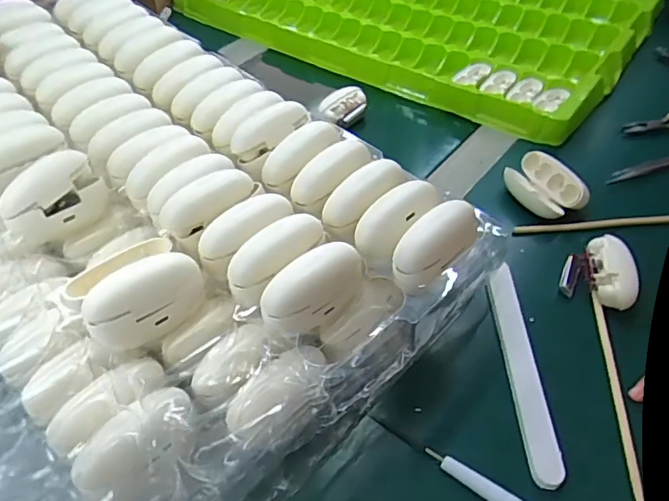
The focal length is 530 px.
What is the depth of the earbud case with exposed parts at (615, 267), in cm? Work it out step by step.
Endpoints: (607, 234), (620, 310)
Actual size ≈ 6.1 cm
Size in pixels = √((620 - 607)² + (310 - 234)²) = 77 px
Distance from the camera = focal length · actual size / size in pixels = 530 · 6.1 / 77 = 42.0 cm
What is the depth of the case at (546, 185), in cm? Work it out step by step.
Endpoints: (522, 157), (584, 207)
Actual size ≈ 7.1 cm
Size in pixels = √((584 - 522)² + (207 - 157)²) = 80 px
Distance from the camera = focal length · actual size / size in pixels = 530 · 7.1 / 80 = 47.0 cm
